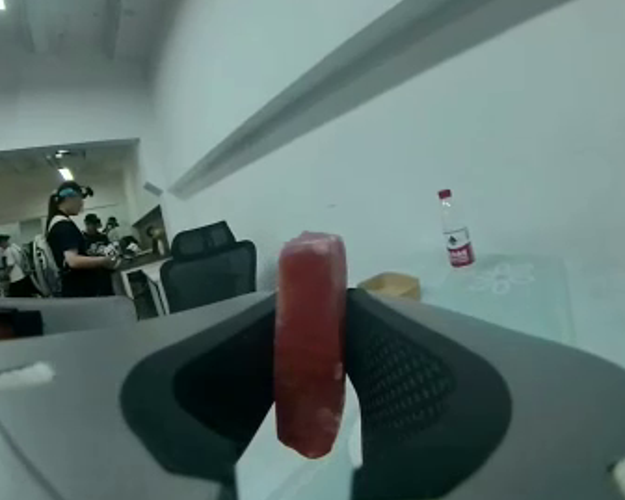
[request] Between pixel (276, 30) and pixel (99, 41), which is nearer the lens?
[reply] The nearer one is pixel (276, 30).
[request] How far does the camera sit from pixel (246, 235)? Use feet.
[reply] I'd estimate 6.5 ft.
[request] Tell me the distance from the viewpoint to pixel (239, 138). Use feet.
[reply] Close to 5.0 ft.
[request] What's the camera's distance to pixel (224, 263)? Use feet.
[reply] Its depth is about 5.0 ft.
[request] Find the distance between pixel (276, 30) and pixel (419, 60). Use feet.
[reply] Around 2.0 ft.
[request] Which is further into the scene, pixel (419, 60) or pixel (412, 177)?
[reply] It's pixel (412, 177).
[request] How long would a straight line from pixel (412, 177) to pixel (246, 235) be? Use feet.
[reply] Around 4.4 ft, point to point.
